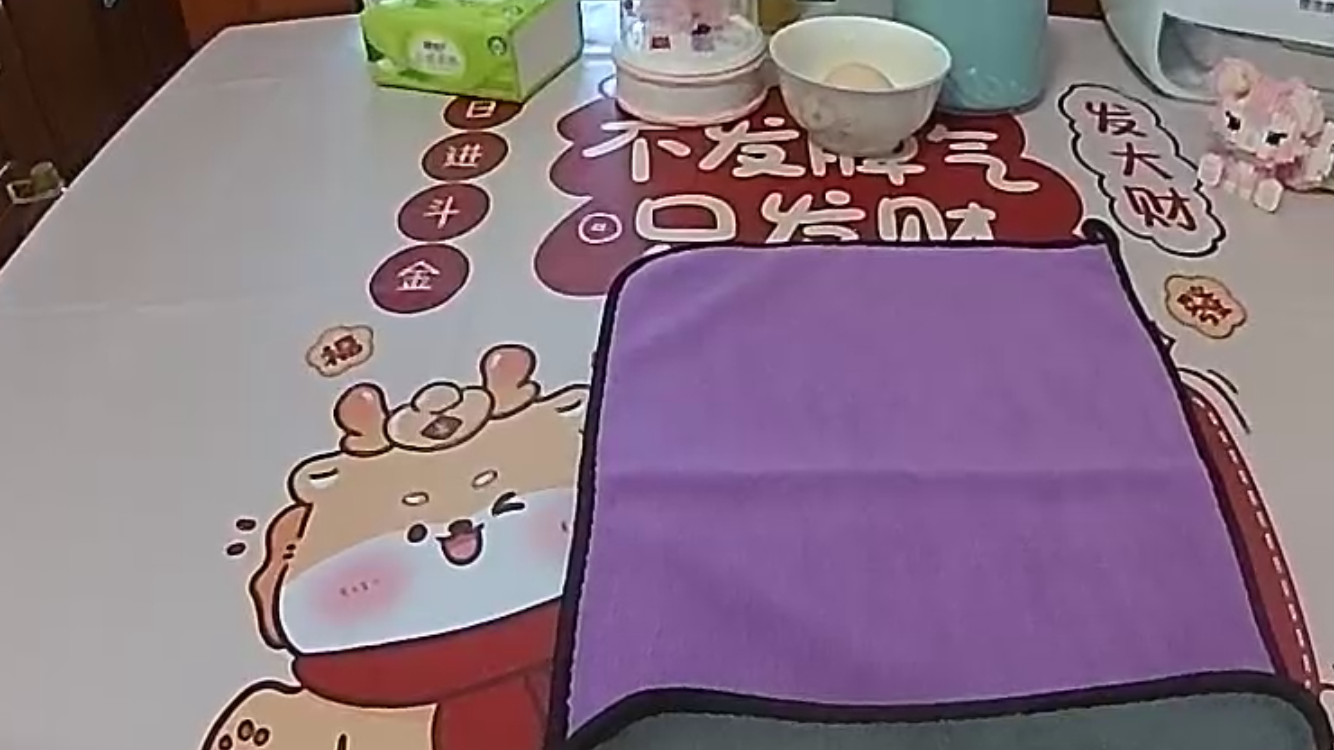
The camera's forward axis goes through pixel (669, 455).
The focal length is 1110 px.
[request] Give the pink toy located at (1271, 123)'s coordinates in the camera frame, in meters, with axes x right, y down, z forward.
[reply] (0.383, -0.218, 0.603)
